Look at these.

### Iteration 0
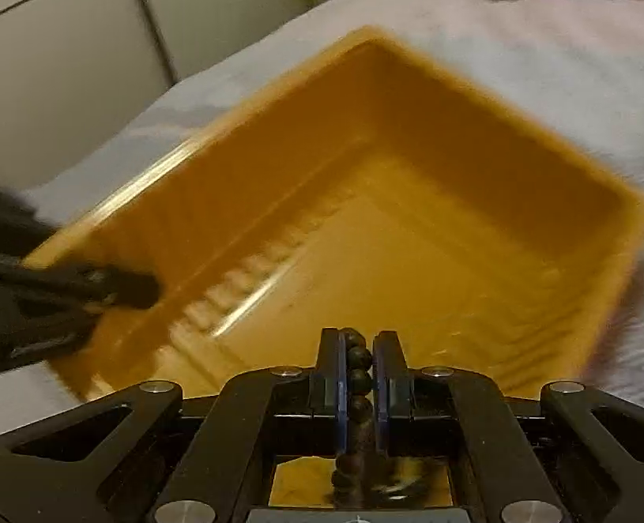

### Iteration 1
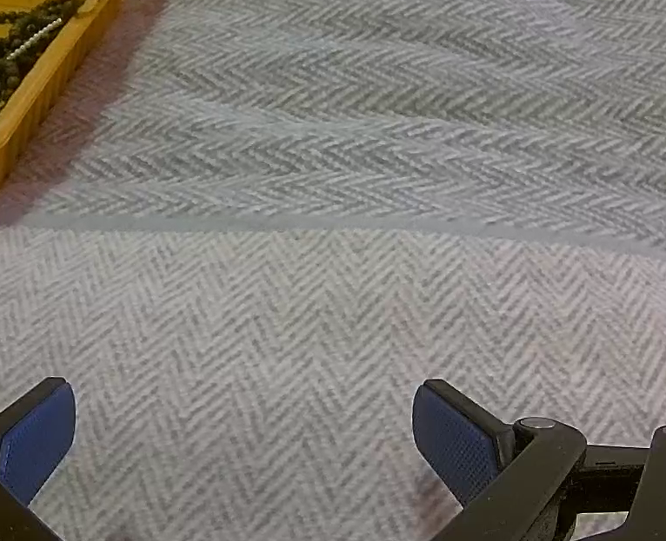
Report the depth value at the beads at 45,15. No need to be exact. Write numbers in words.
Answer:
thirty-six centimetres
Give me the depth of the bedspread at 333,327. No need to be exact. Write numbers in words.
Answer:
twenty-two centimetres
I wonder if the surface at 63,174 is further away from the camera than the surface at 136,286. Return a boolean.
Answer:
true
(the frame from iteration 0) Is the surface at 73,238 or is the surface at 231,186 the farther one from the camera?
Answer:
the surface at 231,186
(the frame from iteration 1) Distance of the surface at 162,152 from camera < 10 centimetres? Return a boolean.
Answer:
false
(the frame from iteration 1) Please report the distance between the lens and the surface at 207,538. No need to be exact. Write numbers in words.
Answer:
seventeen centimetres
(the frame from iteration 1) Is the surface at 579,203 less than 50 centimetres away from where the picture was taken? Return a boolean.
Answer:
true
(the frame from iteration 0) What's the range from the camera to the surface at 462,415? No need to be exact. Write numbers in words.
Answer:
eight centimetres
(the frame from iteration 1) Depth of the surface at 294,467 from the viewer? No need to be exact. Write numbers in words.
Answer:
eighteen centimetres
